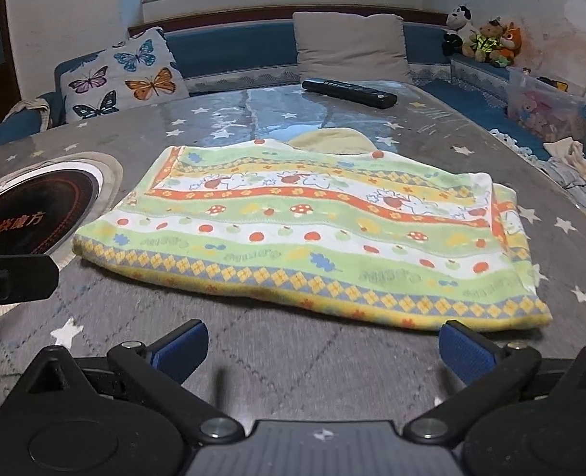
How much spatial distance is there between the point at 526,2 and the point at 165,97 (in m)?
1.84

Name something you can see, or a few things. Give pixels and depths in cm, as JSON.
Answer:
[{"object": "round black hob", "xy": [35, 212], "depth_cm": 31.8}, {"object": "folded garment", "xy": [314, 231], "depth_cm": 21.6}]

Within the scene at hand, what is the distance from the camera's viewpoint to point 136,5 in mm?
1834

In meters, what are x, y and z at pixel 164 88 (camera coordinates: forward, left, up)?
(1.495, 0.611, 0.692)

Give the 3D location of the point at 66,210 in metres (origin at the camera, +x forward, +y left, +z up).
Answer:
(0.313, 0.234, 0.028)

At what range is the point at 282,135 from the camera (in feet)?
1.34

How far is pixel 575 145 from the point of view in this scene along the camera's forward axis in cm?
85.7

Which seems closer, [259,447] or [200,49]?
[259,447]

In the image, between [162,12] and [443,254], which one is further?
[162,12]

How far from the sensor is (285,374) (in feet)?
0.55

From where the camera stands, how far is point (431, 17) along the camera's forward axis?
6.243ft

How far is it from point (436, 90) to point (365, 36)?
47.0 centimetres

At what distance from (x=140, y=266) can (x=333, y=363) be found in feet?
0.43

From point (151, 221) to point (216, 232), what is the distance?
2.25 inches

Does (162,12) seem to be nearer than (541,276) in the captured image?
No

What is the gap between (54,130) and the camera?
1.788ft

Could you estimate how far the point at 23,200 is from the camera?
1.128 feet

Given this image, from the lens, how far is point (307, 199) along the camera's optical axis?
0.797 ft
